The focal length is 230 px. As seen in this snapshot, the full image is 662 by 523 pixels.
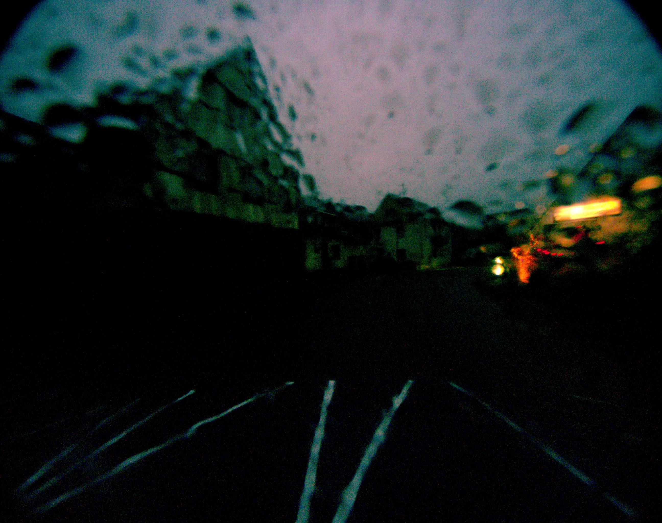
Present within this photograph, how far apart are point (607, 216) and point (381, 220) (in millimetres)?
24727

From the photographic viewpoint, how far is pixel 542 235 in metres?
12.6

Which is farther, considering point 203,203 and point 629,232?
point 629,232

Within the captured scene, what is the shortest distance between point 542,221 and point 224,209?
50.9 feet

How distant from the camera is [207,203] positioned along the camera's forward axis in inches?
253

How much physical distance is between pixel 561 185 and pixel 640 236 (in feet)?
12.0

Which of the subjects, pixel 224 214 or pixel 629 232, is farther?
pixel 629 232

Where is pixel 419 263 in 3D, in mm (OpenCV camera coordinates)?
(11475, -63, 30558)

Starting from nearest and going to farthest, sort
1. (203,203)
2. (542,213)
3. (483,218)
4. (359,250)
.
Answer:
(203,203) < (542,213) < (359,250) < (483,218)

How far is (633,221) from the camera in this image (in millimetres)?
9974

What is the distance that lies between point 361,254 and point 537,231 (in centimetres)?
1615

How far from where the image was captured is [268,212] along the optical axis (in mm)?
8983

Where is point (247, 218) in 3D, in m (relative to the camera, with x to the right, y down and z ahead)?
(-2.86, -1.52, 7.81)

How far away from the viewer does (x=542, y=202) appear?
12250mm

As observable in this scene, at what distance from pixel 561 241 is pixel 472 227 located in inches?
1775

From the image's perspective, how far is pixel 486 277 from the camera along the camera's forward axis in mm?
17797

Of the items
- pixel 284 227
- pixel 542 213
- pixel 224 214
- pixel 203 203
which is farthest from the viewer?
pixel 542 213

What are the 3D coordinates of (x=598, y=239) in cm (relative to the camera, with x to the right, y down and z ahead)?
(1245, -114, 1089)

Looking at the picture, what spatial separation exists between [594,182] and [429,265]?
21165mm

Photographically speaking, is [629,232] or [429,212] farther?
[429,212]

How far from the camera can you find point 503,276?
688 inches

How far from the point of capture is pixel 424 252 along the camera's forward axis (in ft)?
100

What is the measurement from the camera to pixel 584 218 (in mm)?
11178
